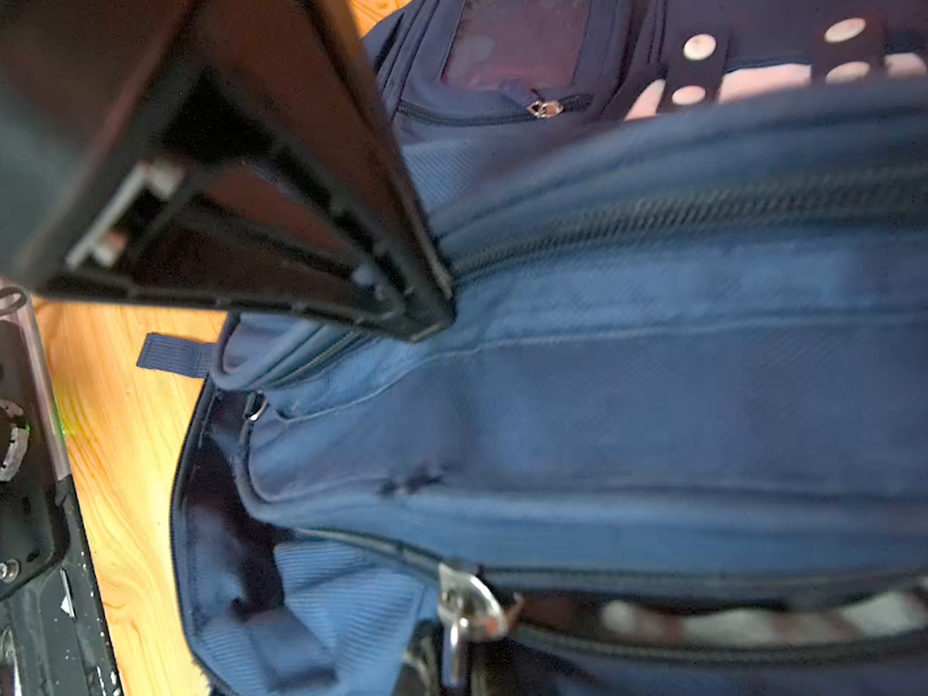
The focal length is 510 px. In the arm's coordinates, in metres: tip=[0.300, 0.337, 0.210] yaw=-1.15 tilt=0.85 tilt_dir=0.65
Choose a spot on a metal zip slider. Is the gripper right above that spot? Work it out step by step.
Metal zip slider: pixel (476, 618)
Going straight down, the gripper lands at: (544, 581)
Error right in the picture ≈ 0.008 m (as if seen from straight overhead; perspective puts the point's pixel left of the landing spot)
Error up in the picture ≈ 0.005 m (as if seen from straight overhead; perspective puts the point's pixel below the landing spot)
Picture right, in the arm's axes = (cos(yaw), sin(yaw)) = (cos(-1.15), sin(-1.15)) = (0.408, -0.913)
Picture up, in the arm's axes = (-sin(yaw), cos(yaw)) = (0.913, 0.408)
Move = error right × picture right + error up × picture up = 0.008 × (0.408, -0.913) + 0.005 × (0.913, 0.408) = (0.008, -0.005) m
Goal = tip + move = (0.300, 0.337) + (0.008, -0.005) = (0.308, 0.332) m
Length of the move = √(0.008² + (-0.005)²) = 0.009 m
Lined up (within 0.02 m)? 0.009 < 0.02, so yes
